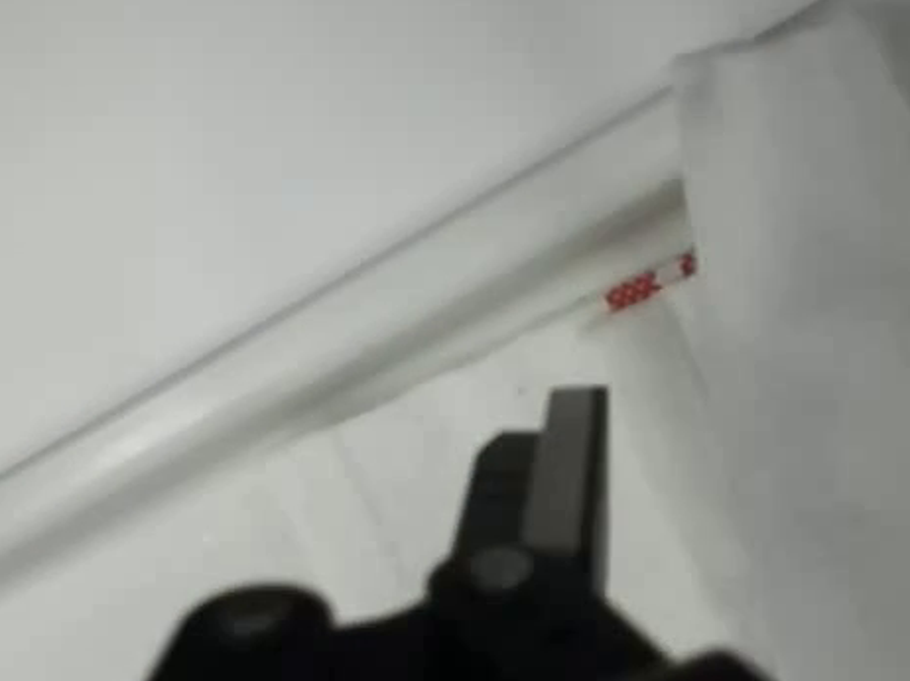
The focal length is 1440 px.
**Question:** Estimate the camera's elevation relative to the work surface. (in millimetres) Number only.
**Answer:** 246

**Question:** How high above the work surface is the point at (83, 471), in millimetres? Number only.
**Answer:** 17

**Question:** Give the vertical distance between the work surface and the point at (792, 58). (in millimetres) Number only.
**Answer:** 25

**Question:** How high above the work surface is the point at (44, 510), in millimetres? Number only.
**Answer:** 17

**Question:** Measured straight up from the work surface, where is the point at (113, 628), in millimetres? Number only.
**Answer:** 0

